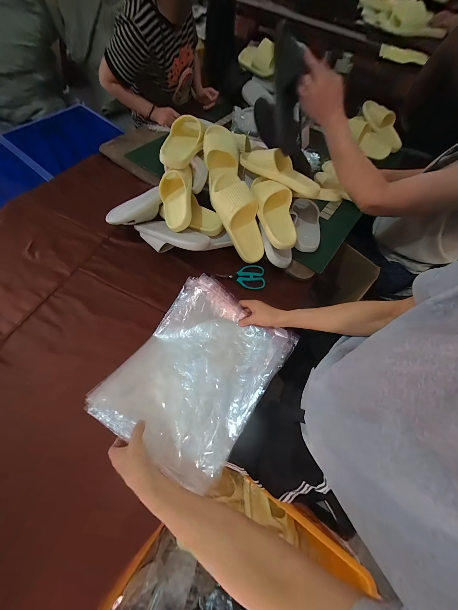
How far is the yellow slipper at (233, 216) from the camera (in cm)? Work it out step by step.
Opposite edges: (218, 175), (262, 257)
Actual size across the view ≈ 26.6 cm
Size in the image = sqrt((262 - 218)^2 + (257 - 175)^2) = 93 px
Focal length ≈ 210 px
Distance = focal length * actual size / size in the image = 210 * 26.6 / 93 = 60.1 cm
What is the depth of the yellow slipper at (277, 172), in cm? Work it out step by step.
Opposite edges: (241, 153), (319, 193)
Actual size across the view ≈ 24.3 cm
Size in the image = sqrt((319 - 241)^2 + (193 - 153)^2) = 88 px
Distance = focal length * actual size / size in the image = 210 * 24.3 / 88 = 58.0 cm
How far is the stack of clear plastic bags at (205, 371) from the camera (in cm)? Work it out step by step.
Opposite edges: (223, 289), (121, 439)
Actual size across the view ≈ 41.9 cm
Size in the image = sqrt((223 - 121)^2 + (439 - 289)^2) = 181 px
Distance = focal length * actual size / size in the image = 210 * 41.9 / 181 = 48.6 cm
